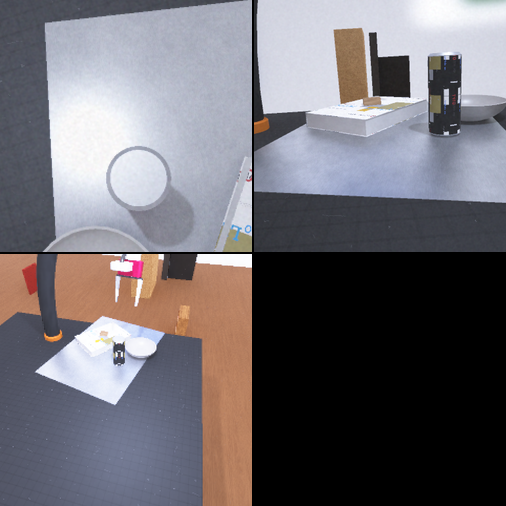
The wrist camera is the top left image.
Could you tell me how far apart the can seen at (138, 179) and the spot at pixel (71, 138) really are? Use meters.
about 0.166 meters
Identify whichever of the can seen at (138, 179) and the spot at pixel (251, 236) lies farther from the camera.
the spot at pixel (251, 236)
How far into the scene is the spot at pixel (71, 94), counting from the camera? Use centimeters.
about 41.0 centimeters
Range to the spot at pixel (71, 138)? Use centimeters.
about 39.8 centimeters
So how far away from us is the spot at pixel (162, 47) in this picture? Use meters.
about 0.421 meters
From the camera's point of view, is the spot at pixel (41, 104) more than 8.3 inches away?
yes
